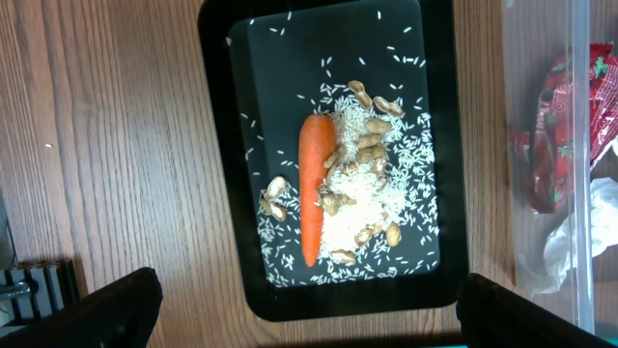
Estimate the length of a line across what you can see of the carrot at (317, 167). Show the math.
Actual size ~ 12.7 cm
Endpoints: (317, 115), (317, 256)
Size in the image = 256 - 115 = 141 px
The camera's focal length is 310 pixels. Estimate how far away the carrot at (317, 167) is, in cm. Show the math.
Distance from the camera = focal length * actual size / size in the image = 310 * 12.7 / 141 = 27.9 cm
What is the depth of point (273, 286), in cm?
30.7
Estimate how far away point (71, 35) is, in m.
0.280
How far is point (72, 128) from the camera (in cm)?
29.4
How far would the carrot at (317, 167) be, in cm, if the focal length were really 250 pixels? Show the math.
Distance from the camera = focal length * actual size / size in the image = 250 * 12.7 / 141 = 22.5 cm
